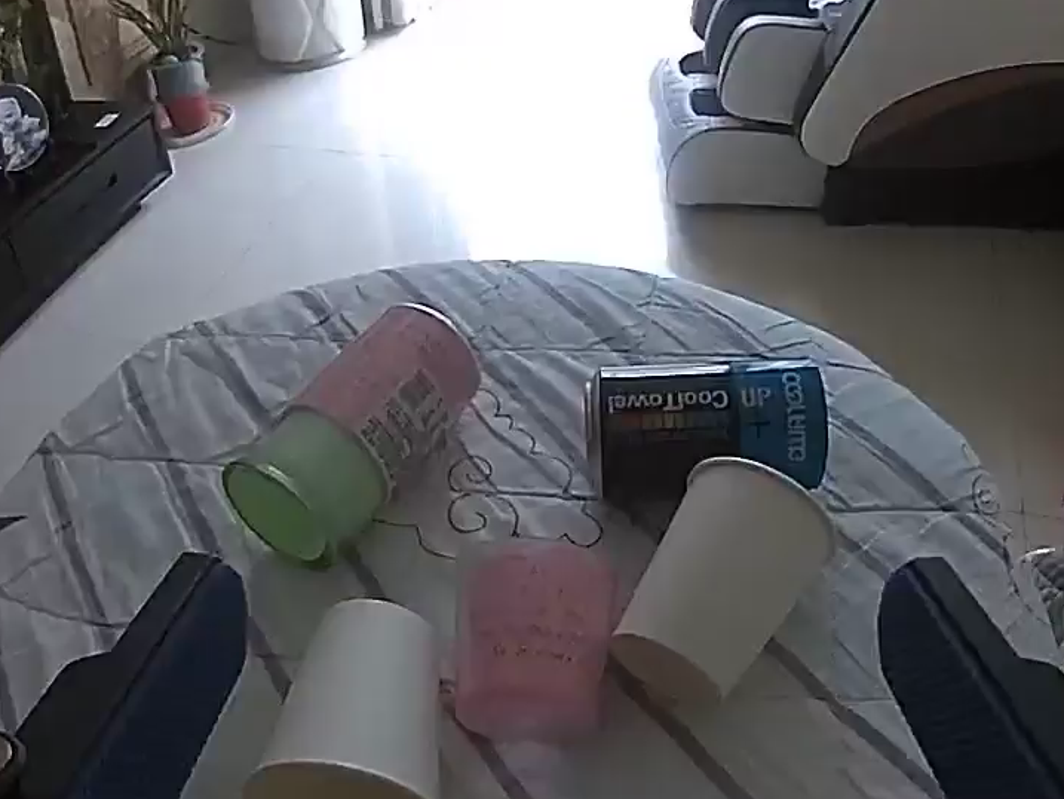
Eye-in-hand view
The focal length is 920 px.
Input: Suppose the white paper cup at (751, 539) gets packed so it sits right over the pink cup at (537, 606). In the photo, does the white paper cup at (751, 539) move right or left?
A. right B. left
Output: B. left
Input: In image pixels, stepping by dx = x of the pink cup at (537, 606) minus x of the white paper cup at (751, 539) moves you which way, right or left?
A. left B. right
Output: A. left
